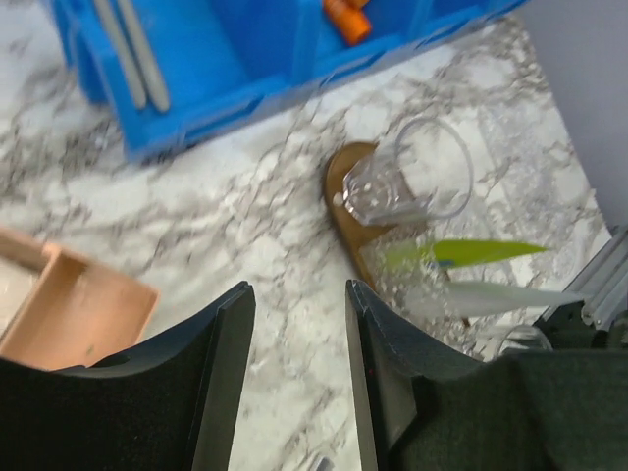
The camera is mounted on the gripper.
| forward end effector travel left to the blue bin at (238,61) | 27.7 centimetres |
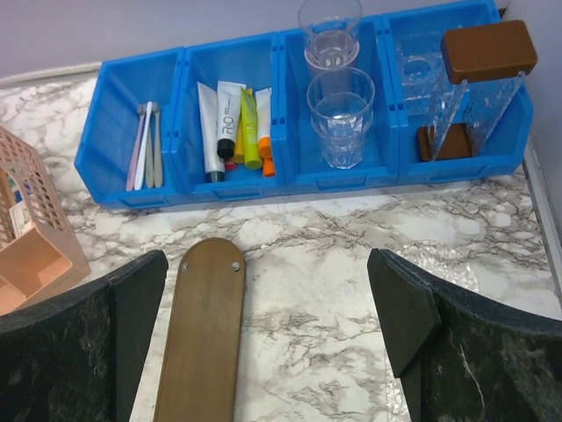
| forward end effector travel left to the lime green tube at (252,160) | 31.7 centimetres |
